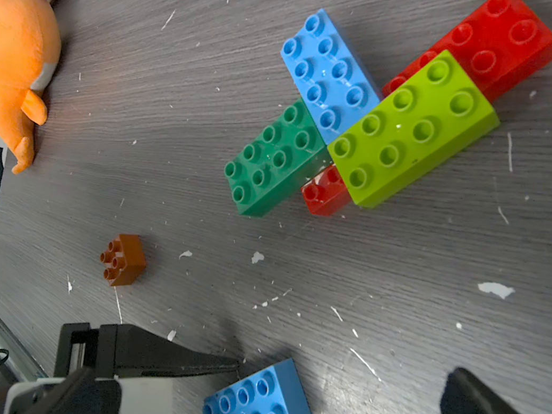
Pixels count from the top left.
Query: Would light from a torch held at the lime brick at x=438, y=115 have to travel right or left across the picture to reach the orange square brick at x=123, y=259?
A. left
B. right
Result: A
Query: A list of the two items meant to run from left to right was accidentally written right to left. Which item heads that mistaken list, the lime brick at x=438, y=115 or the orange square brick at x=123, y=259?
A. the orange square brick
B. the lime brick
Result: B
